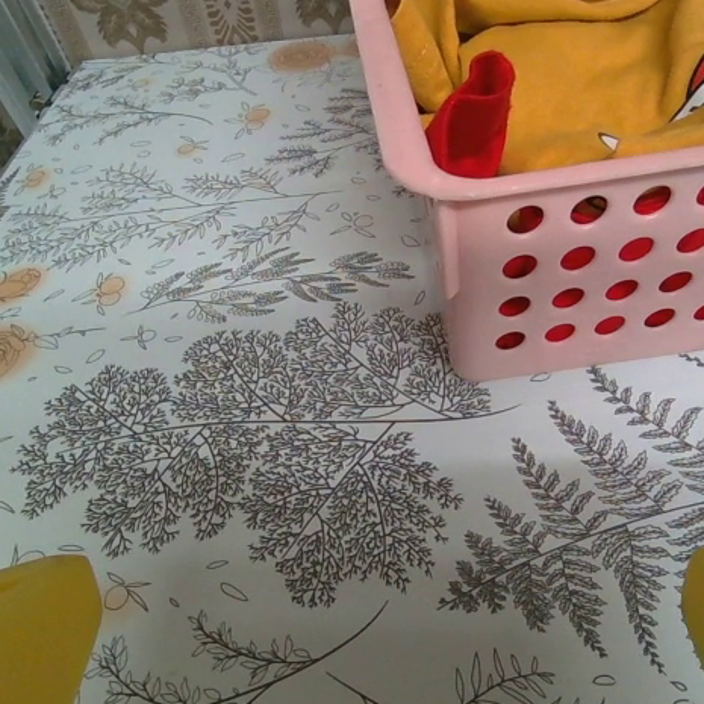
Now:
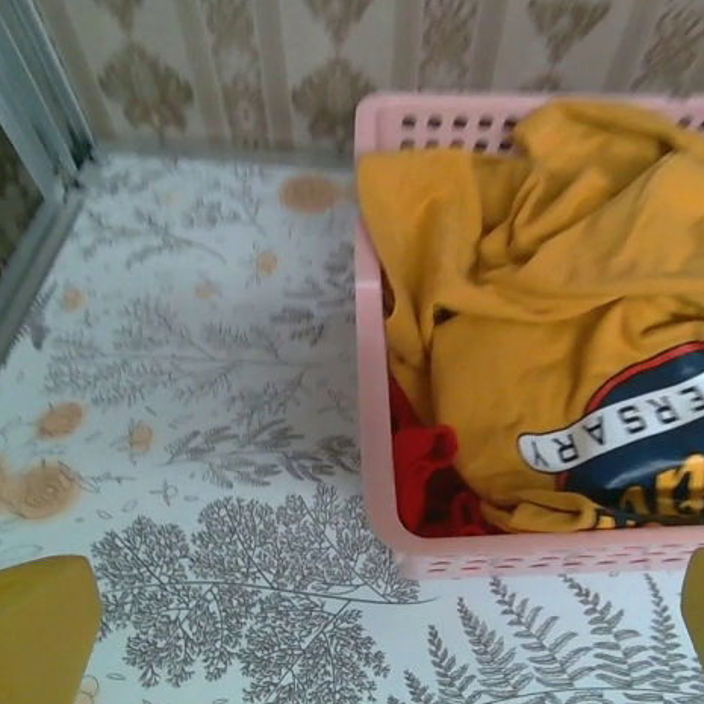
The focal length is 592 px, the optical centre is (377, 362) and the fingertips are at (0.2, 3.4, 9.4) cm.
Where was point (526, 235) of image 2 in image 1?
out of view
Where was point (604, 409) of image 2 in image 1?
out of view
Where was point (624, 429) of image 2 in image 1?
out of view
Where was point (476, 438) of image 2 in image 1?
[539, 143]
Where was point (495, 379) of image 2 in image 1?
[552, 80]
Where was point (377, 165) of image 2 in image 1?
out of view
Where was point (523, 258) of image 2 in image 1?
out of view
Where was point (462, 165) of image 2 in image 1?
out of view
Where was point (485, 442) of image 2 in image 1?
[553, 142]
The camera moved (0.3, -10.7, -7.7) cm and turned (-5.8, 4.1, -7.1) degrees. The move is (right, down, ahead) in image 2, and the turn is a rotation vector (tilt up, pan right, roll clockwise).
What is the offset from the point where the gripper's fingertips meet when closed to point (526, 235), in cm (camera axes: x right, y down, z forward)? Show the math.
Same point in image 1: out of view, so can't triangulate
Depth ≈ 27.5 cm
Right of the camera = (x − centre x) × depth / focal length = (526 − 377) × 27.5 / 592 = 6.9 cm
Down from the camera = (y − centre y) × depth / focal length = (235 − 362) × 27.5 / 592 = -5.9 cm
From the fingertips = (right, down, depth) − fingertips = (6.9, -5.9, 27.5) − (0.2, 3.4, 9.4) = (6.7, -9.3, 18.1) cm
Would closing now pinch that exact spot? no
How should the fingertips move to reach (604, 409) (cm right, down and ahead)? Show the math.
Same point in image 1: out of view, so can't triangulate
Depth ≈ 24.4 cm
Right of the camera = (x − centre x) × depth / focal length = (604 − 377) × 24.4 / 592 = 9.4 cm
Down from the camera = (y − centre y) × depth / focal length = (409 − 362) × 24.4 / 592 = 1.9 cm
From the fingertips = (right, down, depth) − fingertips = (9.4, 1.9, 24.4) − (0.2, 3.4, 9.4) = (9.2, -1.5, 15.0) cm
Would closing now pinch that exact spot? no
